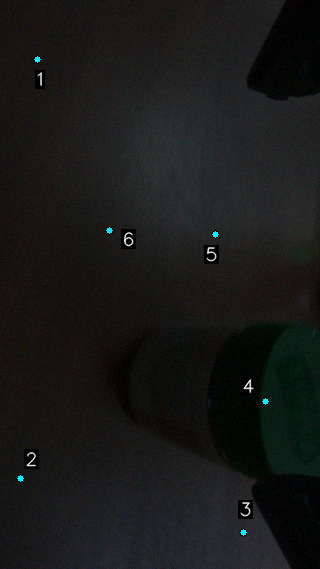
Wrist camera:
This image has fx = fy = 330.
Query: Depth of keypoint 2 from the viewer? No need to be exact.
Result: ~14 cm.
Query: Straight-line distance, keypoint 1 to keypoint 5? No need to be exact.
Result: ~15 cm.
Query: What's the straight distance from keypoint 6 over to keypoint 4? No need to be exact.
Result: ~11 cm.
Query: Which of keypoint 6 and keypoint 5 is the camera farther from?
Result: Keypoint 5.
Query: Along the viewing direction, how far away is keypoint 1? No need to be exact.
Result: ~16 cm.
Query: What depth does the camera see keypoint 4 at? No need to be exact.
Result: ~12 cm.
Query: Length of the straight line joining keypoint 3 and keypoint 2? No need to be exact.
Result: ~17 cm.
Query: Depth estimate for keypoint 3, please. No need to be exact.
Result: ~23 cm.
